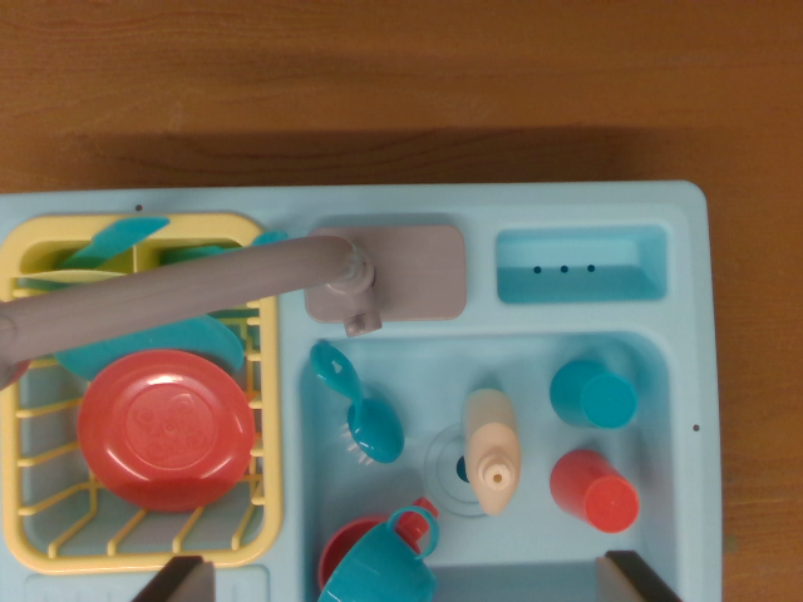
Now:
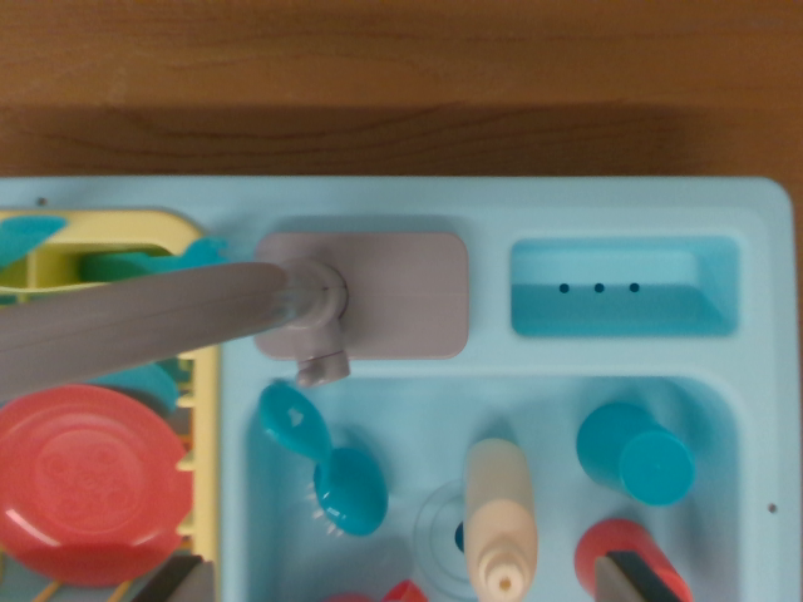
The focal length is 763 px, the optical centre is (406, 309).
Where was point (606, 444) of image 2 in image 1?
[572, 387]
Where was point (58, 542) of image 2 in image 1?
[145, 477]
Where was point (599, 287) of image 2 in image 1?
[564, 269]
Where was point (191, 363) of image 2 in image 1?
[256, 327]
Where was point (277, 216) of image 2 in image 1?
[320, 216]
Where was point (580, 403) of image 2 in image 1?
[552, 360]
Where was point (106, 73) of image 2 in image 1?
[166, 106]
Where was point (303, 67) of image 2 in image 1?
[325, 99]
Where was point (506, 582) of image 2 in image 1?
[498, 476]
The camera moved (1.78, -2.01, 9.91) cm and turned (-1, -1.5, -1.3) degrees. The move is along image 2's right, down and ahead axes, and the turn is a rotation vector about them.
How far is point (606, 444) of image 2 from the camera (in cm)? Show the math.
Same point in image 1: (572, 387)
Lens distortion: small
Corrected for the turn = (572, 387) rotated by (1, 1.5, 1.3) degrees = (591, 378)
Parallax in y = 378 - 444 = -66 px
Pixels from centre = 378 - 309 = 69 px
Depth = (focal length * move down - pixels from centre * move ahead) / parallax = (763 * (-2.01) - 69 * 9.91) / (-66) = (-1533.63 - 683.79) / (-66) = -2217.42 / (-66) = 33.6 cm
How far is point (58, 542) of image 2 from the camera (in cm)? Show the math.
Same point in image 1: (145, 477)
Lens distortion: small
Corrected for the turn = (145, 477) rotated by (1, 1.5, 1.3) degrees = (164, 456)
Parallax in x = 164 - 58 = 106 px
Pixels from centre = 164 - 406 = -242 px
Depth = (focal length * move right - pixels from centre * move ahead) / parallax = (763 * 1.78 - (-242) * 9.91) / 106 = (1358.14 - (-2398.22)) / 106 = 3756.36 / 106 = 35.4 cm
